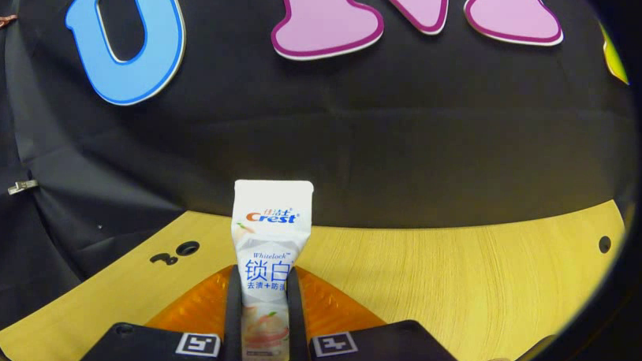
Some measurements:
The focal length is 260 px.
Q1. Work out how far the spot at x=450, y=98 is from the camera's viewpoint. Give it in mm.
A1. 254 millimeters

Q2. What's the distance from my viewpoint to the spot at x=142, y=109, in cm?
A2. 34.4 centimeters

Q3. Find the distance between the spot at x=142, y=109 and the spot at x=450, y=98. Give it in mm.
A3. 471 millimeters

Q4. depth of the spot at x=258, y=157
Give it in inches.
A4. 14.7 inches

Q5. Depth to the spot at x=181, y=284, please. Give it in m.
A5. 0.345 meters

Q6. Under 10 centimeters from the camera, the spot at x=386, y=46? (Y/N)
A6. N

